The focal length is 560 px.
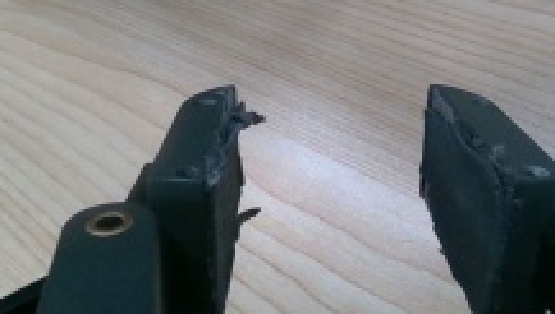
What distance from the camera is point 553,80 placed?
16.6 cm

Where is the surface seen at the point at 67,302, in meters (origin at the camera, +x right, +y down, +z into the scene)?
(-0.022, 0.015, 0.059)

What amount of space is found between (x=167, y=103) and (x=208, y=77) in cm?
1.9

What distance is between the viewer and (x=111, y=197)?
208 mm

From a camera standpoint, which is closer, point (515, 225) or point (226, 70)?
point (515, 225)

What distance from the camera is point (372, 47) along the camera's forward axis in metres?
0.19

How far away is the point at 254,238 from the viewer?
0.602ft

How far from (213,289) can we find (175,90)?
0.480 ft

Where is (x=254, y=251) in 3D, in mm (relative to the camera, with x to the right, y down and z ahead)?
(-7, 30, 182)

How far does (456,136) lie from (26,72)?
216 mm

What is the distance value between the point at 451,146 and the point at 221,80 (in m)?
0.13

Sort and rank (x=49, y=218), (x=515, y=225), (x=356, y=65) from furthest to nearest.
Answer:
(x=49, y=218)
(x=356, y=65)
(x=515, y=225)

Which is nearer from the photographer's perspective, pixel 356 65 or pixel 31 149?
pixel 356 65

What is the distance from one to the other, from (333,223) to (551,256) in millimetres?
105

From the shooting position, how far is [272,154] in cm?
19.1

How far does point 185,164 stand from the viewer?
76 mm

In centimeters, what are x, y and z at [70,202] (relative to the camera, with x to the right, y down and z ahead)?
(-7.8, 1.7, 21.4)

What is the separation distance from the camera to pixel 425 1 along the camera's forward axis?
19.0 centimetres

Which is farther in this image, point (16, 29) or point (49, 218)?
point (16, 29)

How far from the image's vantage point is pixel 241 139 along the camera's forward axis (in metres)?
0.20

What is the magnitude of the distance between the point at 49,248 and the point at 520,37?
0.18m

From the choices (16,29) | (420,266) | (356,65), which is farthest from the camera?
(16,29)

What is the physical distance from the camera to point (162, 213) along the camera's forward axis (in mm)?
74
